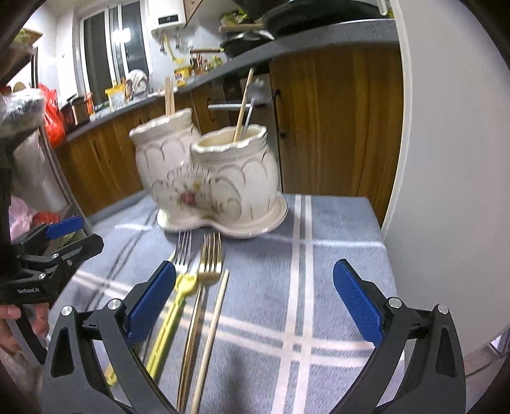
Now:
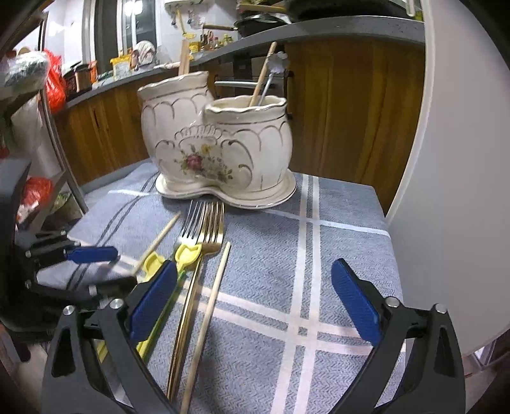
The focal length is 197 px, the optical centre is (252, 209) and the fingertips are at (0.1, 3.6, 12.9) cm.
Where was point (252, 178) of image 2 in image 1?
[241, 210]
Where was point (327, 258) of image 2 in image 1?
[320, 277]
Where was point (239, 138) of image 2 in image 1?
[224, 174]
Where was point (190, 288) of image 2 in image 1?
[193, 314]
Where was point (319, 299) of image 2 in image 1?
[312, 317]
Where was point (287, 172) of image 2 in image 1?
[277, 196]
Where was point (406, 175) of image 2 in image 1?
[396, 184]
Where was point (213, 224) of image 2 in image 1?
[211, 254]
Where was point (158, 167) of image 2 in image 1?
[157, 203]
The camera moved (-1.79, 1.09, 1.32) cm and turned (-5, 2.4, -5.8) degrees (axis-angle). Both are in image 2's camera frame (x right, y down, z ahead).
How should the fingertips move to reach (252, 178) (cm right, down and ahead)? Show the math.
Same point in image 1: (241, 210)
Lens distortion: small
Corrected for the turn = (241, 210) rotated by (5, -2.4, 5.8) degrees = (233, 191)
Parallax in x = 233 − 252 = -19 px
Pixels from centre = 233 − 252 = -19 px
Depth = (focal length × move right − pixels from centre × move ahead) ÷ parallax = (197 × (-1.79) − (-19) × 1.32) ÷ (-19) = (-352.63 − (-25.08)) ÷ (-19) = -327.55 ÷ (-19) = 17.2 cm
Right of the camera = (x − centre x) × depth ÷ focal length = (252 − 252) × 17.2 ÷ 197 = 0.0 cm
Down from the camera = (y − centre y) × depth ÷ focal length = (178 − 209) × 17.2 ÷ 197 = -2.7 cm
From the fingertips = (right, down, depth) − fingertips = (0.0, -2.7, 17.2) − (0.1, 3.6, 12.9) = (-0.1, -6.3, 4.3) cm
Is that point where the fingertips would close? no
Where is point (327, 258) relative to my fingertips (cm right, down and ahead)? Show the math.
Same point in image 1: (320, 277)
Lens distortion: small
Corrected for the turn = (320, 277) rotated by (5, -2.4, 5.8) degrees = (303, 263)
Parallax in x = 303 − 327 = -24 px
Pixels from centre = 303 − 252 = 51 px
Depth = (focal length × move right − pixels from centre × move ahead) ÷ parallax = (197 × (-1.79) − 51 × 1.32) ÷ (-24) = (-352.63 − 67.32) ÷ (-24) = -419.95 ÷ (-24) = 17.5 cm
Right of the camera ≈ 7.2 cm
Down from the camera ≈ 4.8 cm
From the fingertips = (right, down, depth) − fingertips = (7.2, 4.8, 17.5) − (0.1, 3.6, 12.9) = (7.1, 1.2, 4.6) cm
Is that point where the fingertips would close? no
